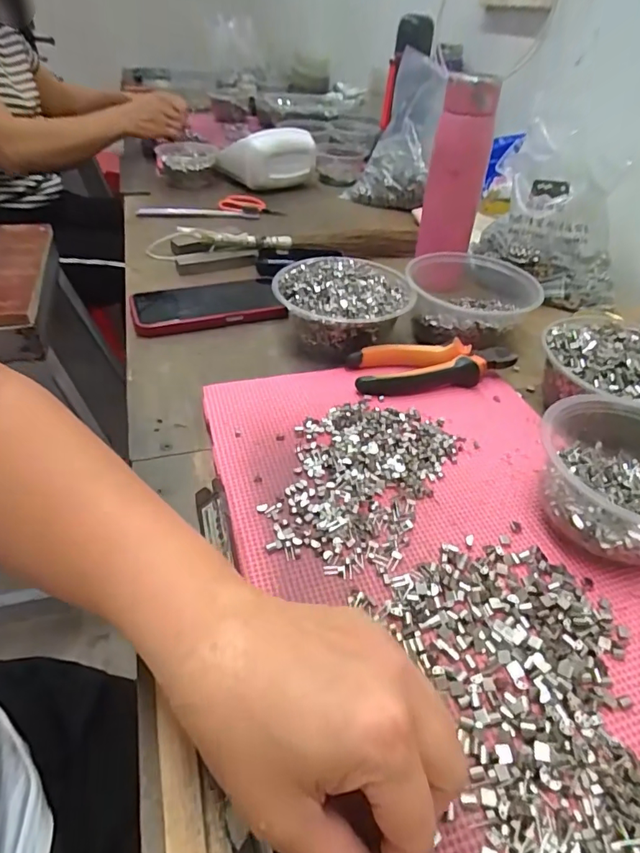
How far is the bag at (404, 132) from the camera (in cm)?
83.1
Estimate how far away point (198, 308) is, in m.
0.528
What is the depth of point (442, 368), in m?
0.427
